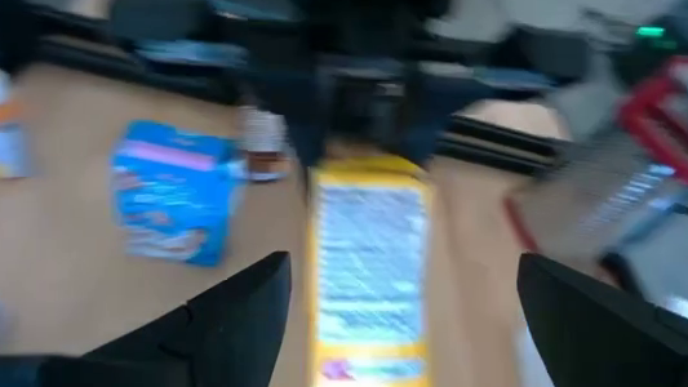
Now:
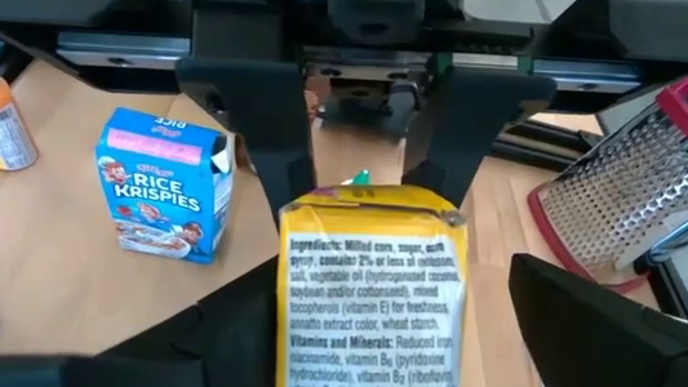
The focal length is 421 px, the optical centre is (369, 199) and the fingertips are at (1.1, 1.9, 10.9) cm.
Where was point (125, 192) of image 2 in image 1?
[138, 200]
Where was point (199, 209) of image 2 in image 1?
[207, 214]
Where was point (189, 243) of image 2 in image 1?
[194, 246]
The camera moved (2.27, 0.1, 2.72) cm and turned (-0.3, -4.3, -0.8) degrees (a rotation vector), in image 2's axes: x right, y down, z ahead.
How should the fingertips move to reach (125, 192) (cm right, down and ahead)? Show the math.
In image 1: (138, 200)
Lens distortion: small
Corrected for the turn = (138, 200) rotated by (0.3, 4.3, 0.8) degrees = (178, 195)
Shift in x = 178 - 125 = 53 px
Pixels from centre = 178 - 369 = -191 px
Depth = (focal length × move right - pixels from centre × move ahead) / shift = (421 × 2.27 - (-191) × 2.72) / 53 = (955.67 - (-519.52)) / 53 = 1475.19 / 53 = 27.8 cm
Right of the camera = (x - centre x) × depth / focal length = (125 - 369) × 27.8 / 421 = -16.1 cm
Down from the camera = (y - centre y) × depth / focal length = (192 - 199) × 27.8 / 421 = -0.5 cm
From the fingertips = (right, down, depth) - fingertips = (-16.1, -0.5, 27.8) - (1.1, 1.9, 10.9) = (-17.2, -2.4, 16.9) cm
Is that point where the fingertips would close? no
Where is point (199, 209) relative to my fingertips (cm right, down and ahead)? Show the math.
In image 1: (207, 214)
Lens distortion: small
Corrected for the turn = (207, 214) rotated by (0.3, 4.3, 0.8) degrees = (242, 209)
Shift in x = 242 - 199 = 43 px
Pixels from centre = 242 - 369 = -127 px
Depth = (focal length × move right - pixels from centre × move ahead) / shift = (421 × 2.27 - (-127) × 2.72) / 43 = (955.67 - (-345.44)) / 43 = 1301.11 / 43 = 30.3 cm
Right of the camera = (x - centre x) × depth / focal length = (199 - 369) × 30.3 / 421 = -12.2 cm
Down from the camera = (y - centre y) × depth / focal length = (209 - 199) × 30.3 / 421 = 0.7 cm
From the fingertips = (right, down, depth) - fingertips = (-12.2, 0.7, 30.3) - (1.1, 1.9, 10.9) = (-13.3, -1.2, 19.4) cm
Is that point where the fingertips would close? no
